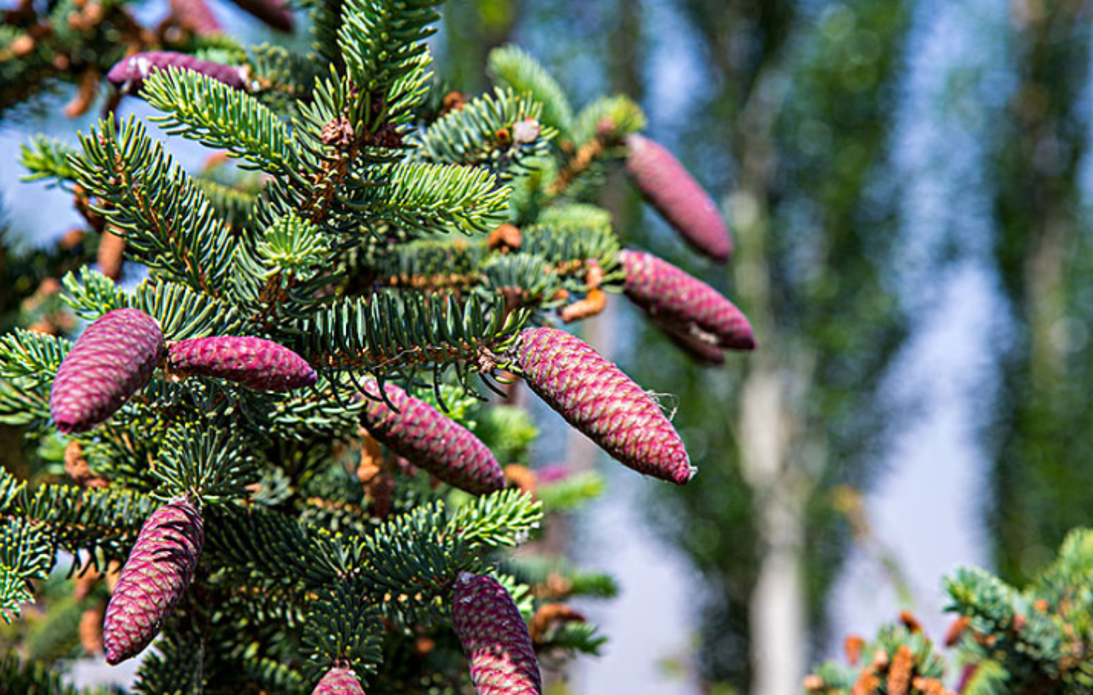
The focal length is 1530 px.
Prompt: How do pixel (585, 271) and pixel (388, 126) compare, which is closer to the camera?
1) pixel (585, 271)
2) pixel (388, 126)
Response: 2

Prompt: Is pixel (723, 328) at a shallower depth than the magenta pine cone @ (602, 403)?
1) No
2) Yes
Response: 1

Prompt: the depth at the evergreen branch @ (406, 332)?
1) 89.9 centimeters
2) 27.8 centimeters
3) 50.0 centimeters
Response: 3

Prompt: What's the as-the-crow-flies distance from pixel (329, 551) to the evergreen branch @ (406, 332)?
1) 16.2 centimeters
2) 8.8 centimeters
3) 4.8 centimeters
4) 30.0 centimeters
Response: 2

Prompt: Straight-line distance, pixel (585, 271) to the magenta pine cone @ (602, 403)?
1) 16.2 centimeters
2) 31.7 centimeters
3) 61.9 centimeters
4) 121.0 centimeters
Response: 1

